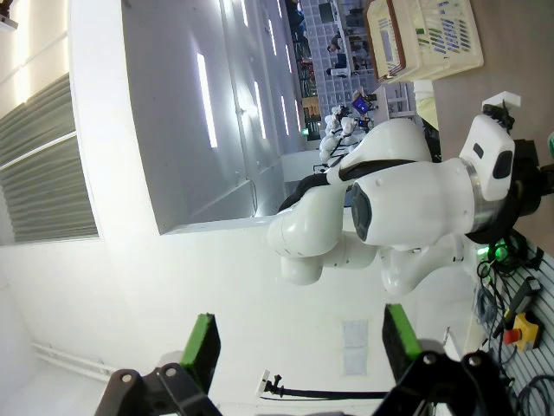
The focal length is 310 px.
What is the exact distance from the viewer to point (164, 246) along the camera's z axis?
7.256ft

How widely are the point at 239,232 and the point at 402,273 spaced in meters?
1.375

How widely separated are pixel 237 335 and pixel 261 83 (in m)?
3.925

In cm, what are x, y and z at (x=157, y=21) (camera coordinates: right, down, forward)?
(-108.8, -171.7, 224.6)

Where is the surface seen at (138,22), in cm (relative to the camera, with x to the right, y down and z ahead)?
(-114.6, -154.3, 199.1)

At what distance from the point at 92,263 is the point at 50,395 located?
1967mm

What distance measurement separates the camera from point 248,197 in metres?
4.047

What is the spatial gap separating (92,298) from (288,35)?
20.923 feet

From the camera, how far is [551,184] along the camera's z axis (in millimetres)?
267

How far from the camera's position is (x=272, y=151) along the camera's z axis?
16.522 feet

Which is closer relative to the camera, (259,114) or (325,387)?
(325,387)

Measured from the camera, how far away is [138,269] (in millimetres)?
2319

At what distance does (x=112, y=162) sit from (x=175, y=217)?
68.3cm

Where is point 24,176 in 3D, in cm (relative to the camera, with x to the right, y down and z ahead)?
(-276.2, -42.5, 254.6)

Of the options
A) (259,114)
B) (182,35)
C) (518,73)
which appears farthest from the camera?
(259,114)

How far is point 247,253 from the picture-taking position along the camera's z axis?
207.0 centimetres

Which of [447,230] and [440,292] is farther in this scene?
[440,292]

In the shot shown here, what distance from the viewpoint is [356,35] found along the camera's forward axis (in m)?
5.141

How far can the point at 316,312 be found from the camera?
81.44 inches

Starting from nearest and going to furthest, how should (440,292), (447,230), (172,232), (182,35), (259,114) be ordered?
(447,230) → (440,292) → (172,232) → (182,35) → (259,114)

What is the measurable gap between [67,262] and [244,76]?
10.638 feet

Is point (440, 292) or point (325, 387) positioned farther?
point (325, 387)

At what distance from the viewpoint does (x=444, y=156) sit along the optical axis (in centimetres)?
92.4
